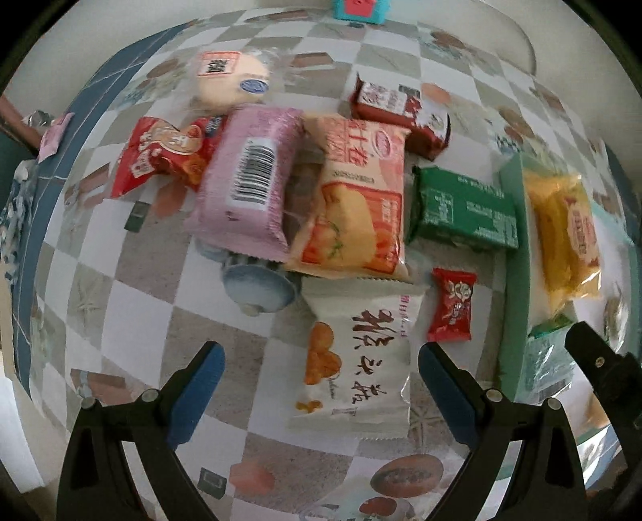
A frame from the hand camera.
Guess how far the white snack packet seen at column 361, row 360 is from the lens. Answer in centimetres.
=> 11.2 cm.
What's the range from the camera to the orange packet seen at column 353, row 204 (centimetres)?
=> 11.0 cm.
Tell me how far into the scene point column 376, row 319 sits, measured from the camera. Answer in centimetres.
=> 11.4 cm.
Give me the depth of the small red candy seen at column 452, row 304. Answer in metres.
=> 0.121 m.
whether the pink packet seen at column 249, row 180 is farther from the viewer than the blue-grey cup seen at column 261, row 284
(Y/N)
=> N.
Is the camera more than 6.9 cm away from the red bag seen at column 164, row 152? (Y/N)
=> Y.
